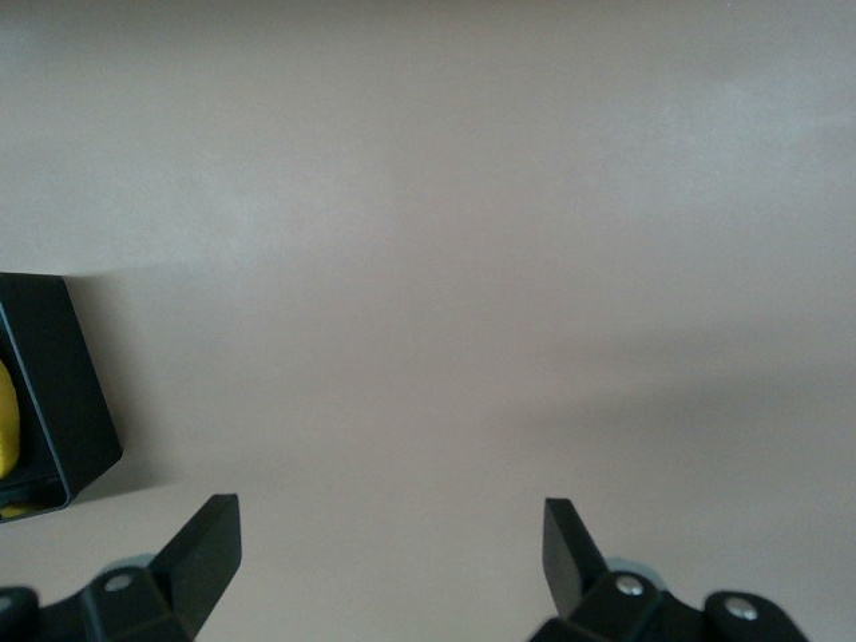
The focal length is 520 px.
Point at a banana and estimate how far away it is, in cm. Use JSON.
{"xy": [10, 417], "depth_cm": 55.8}
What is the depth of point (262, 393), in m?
0.59
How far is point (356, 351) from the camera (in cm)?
57.8
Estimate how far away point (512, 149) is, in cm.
54.7
